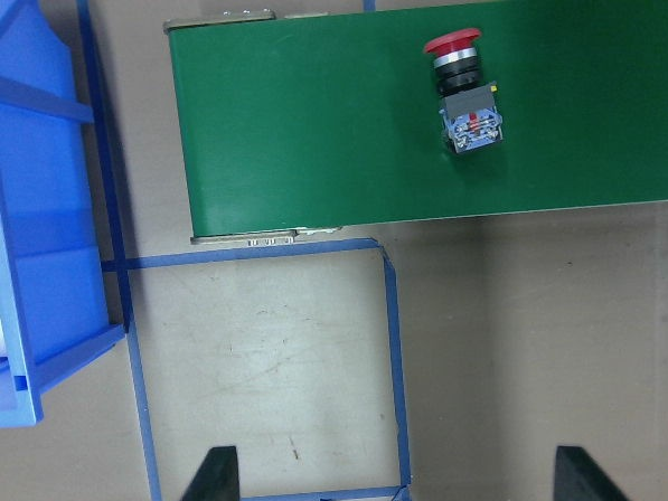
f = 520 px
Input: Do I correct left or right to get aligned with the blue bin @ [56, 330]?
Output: left
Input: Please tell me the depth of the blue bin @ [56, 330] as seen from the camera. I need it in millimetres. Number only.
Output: 385
